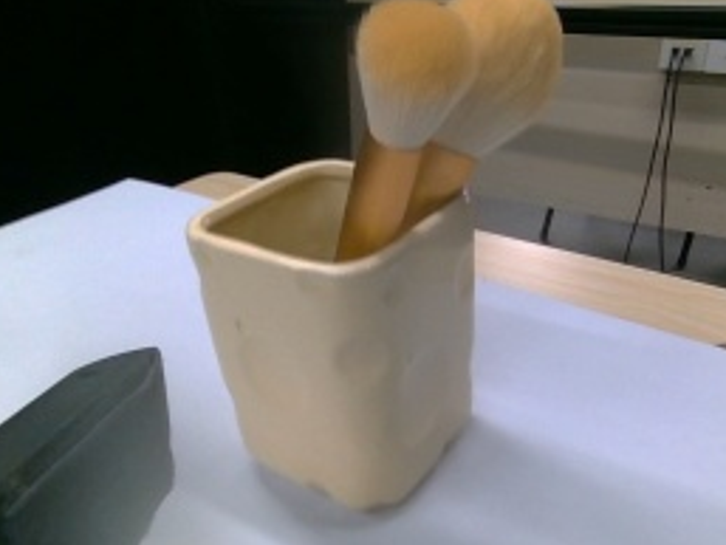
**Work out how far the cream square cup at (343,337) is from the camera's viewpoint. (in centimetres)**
18.4 cm

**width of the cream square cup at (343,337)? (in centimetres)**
9.5 cm

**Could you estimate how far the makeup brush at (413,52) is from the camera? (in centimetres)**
14.6 cm

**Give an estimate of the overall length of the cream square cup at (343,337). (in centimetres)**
13.9 cm

